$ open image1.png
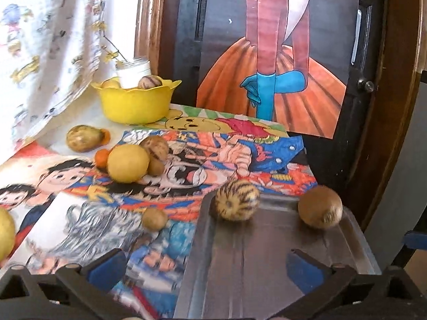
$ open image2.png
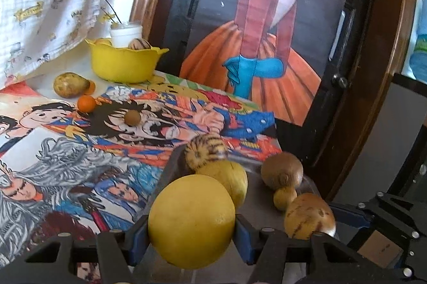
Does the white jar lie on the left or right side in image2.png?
left
